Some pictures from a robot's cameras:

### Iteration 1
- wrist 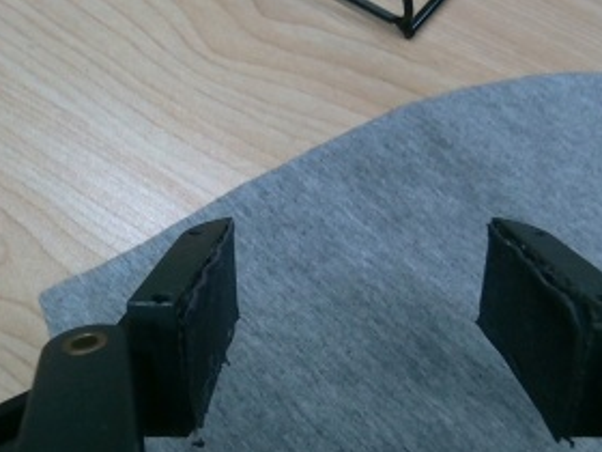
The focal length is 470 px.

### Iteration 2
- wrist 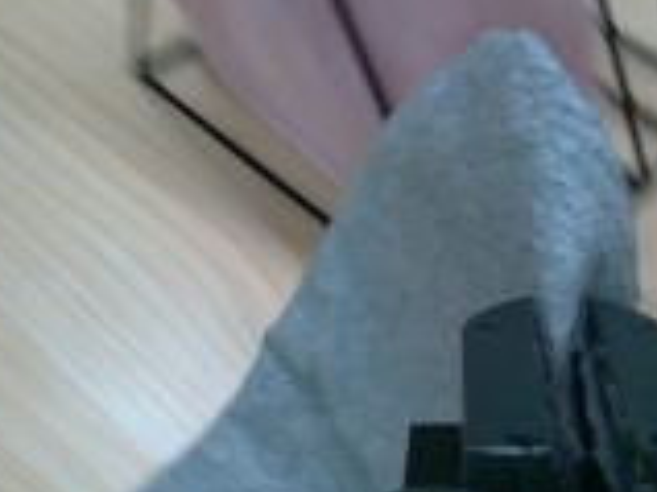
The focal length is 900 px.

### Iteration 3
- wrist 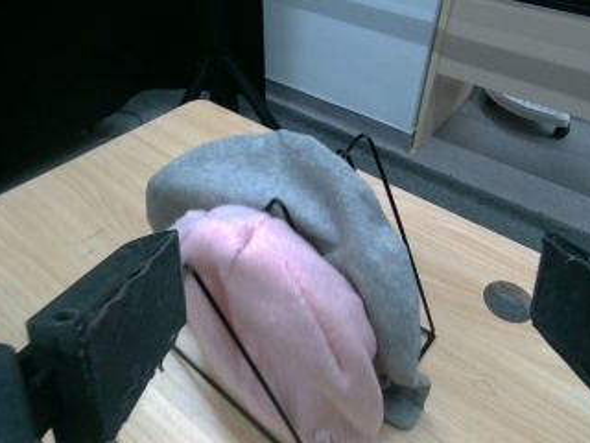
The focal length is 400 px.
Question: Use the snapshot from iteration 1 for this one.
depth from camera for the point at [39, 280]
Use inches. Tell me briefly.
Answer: Maybe 5.1 inches.

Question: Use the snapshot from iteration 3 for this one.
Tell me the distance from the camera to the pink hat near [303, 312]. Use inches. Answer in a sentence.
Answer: Its depth is about 7.3 inches.

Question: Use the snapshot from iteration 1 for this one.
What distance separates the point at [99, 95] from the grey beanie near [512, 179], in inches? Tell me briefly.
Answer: Around 5.3 inches, point to point.

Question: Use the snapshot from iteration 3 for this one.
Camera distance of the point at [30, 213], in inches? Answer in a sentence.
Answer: Its depth is about 19.3 inches.

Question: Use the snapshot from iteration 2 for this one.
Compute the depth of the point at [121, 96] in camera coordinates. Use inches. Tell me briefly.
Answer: Maybe 15.2 inches.

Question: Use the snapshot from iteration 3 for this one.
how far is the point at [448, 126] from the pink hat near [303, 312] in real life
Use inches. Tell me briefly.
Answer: Best guess: 65.7 inches.

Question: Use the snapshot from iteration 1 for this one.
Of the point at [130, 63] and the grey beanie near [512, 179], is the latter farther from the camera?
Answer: No

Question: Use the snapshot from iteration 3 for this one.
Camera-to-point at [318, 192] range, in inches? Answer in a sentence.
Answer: Its depth is about 9.3 inches.

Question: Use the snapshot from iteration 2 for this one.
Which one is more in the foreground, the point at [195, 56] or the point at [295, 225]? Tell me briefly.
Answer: Looks like the point at [295, 225].

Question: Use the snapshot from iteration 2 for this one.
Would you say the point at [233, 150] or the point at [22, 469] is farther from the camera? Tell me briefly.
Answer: The point at [233, 150], I'd say.

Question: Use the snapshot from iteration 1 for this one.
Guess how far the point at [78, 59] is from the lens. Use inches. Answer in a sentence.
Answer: The depth is 6.3 inches.

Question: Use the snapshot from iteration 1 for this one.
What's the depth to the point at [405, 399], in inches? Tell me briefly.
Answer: Looks like 4.5 inches.

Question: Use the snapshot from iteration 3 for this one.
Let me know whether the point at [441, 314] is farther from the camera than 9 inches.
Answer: Yes

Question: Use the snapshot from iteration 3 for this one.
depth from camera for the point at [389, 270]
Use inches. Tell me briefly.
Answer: Roughly 8.5 inches from the viewpoint.

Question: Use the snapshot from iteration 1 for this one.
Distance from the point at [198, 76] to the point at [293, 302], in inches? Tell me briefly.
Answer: approx 3.4 inches

